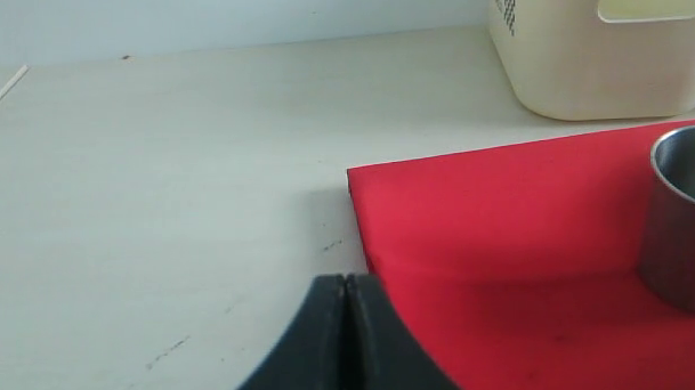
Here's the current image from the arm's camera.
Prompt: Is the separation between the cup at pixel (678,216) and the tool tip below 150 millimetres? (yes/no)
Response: no

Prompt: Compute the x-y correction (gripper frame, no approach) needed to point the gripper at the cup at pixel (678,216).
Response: 161 millimetres to the right, 47 millimetres down

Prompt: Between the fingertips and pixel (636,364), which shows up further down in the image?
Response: pixel (636,364)

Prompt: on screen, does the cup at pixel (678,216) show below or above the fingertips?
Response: above

